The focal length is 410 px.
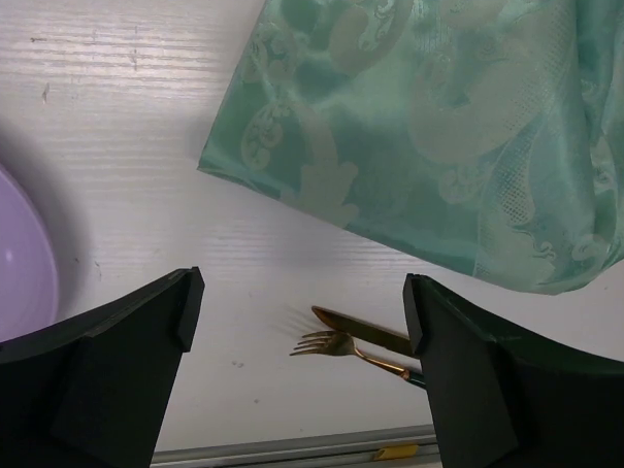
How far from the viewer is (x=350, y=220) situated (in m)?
0.259

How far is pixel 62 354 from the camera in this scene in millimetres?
76

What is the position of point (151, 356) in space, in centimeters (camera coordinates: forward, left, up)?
(11.5, 4.6, -3.5)

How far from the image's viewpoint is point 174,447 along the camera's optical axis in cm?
32.4

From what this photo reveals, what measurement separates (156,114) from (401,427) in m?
0.321

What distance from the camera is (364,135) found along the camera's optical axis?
0.243 m

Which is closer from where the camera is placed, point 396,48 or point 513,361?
point 513,361

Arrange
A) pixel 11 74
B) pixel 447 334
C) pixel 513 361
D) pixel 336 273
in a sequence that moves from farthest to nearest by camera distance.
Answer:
1. pixel 336 273
2. pixel 11 74
3. pixel 447 334
4. pixel 513 361

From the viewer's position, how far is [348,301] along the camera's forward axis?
0.297 meters

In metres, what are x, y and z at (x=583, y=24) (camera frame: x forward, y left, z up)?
(0.241, -0.164, 0.127)

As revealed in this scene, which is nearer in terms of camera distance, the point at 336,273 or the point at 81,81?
the point at 81,81

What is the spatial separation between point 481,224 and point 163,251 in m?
0.211

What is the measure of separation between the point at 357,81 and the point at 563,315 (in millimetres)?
267

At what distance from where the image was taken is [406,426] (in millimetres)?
360

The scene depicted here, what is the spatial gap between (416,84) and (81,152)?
0.638 feet

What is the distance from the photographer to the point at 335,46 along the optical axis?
0.737ft

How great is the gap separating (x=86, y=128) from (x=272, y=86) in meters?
0.105

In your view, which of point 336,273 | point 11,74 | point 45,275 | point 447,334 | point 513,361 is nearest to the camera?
point 513,361

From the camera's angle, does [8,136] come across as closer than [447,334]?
No

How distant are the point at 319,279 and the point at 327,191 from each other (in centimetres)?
6.7

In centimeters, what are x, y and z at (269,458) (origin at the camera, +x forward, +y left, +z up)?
(34.7, 3.7, -19.4)

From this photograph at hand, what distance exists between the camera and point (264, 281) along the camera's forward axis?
0.278 meters

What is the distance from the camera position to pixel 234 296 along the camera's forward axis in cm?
27.9
